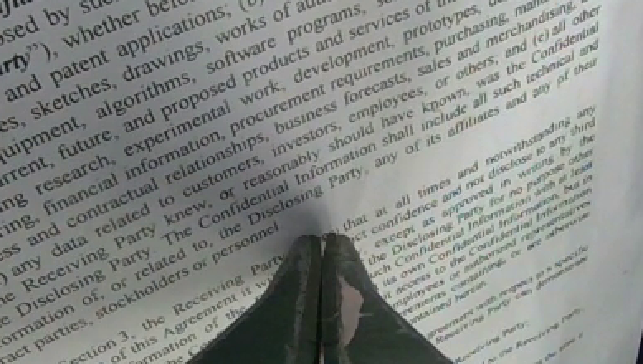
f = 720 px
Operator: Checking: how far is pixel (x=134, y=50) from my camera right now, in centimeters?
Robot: ~11.2 cm
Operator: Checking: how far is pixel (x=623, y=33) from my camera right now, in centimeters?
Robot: ~15.9 cm
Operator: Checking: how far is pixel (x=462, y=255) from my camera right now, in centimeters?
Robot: ~17.4 cm
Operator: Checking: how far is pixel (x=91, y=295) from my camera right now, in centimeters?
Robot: ~13.2 cm
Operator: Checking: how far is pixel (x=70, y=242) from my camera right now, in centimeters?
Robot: ~12.4 cm
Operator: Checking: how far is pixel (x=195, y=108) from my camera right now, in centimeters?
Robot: ~12.2 cm
